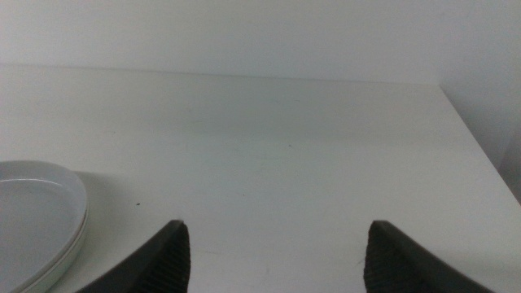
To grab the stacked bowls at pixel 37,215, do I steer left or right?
Left, that's it.
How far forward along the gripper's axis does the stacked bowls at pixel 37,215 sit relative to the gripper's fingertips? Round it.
0.19 meters or so.
